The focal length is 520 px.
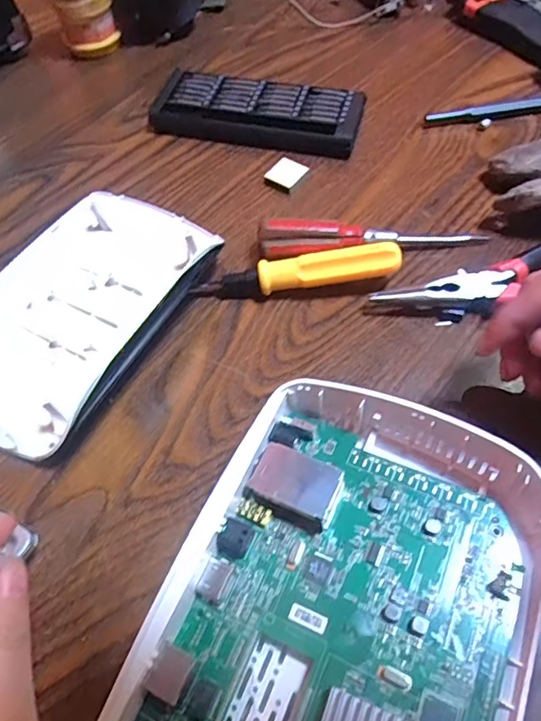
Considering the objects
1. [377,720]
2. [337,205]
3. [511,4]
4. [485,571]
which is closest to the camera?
[377,720]

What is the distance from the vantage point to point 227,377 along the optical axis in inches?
11.29

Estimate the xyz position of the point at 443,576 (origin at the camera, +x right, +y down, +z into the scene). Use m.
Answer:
(0.072, 0.090, 0.215)

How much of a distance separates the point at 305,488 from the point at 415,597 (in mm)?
62

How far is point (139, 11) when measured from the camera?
0.445 meters

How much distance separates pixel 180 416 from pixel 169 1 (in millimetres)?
368

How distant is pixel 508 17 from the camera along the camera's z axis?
434mm

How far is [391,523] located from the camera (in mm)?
228

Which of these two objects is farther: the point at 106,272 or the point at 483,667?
the point at 106,272

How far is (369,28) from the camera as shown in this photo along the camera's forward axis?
0.461 m

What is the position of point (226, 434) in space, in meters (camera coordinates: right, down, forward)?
(-0.023, 0.039, 0.269)

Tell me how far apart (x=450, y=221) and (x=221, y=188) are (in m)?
0.159

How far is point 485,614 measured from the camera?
20.7 cm

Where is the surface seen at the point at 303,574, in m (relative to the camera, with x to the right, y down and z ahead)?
(0.014, 0.091, 0.220)

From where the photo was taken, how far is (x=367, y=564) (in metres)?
0.220

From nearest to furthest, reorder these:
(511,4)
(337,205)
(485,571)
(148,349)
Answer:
(485,571) → (148,349) → (337,205) → (511,4)

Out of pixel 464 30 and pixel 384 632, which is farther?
pixel 464 30

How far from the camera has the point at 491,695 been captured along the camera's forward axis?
0.192m

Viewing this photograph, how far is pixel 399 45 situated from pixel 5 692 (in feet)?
1.673

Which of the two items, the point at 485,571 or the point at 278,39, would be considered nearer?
the point at 485,571

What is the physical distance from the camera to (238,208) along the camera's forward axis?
0.356 meters

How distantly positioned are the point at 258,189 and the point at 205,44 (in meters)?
0.202

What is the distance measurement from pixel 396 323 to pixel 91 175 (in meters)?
0.243
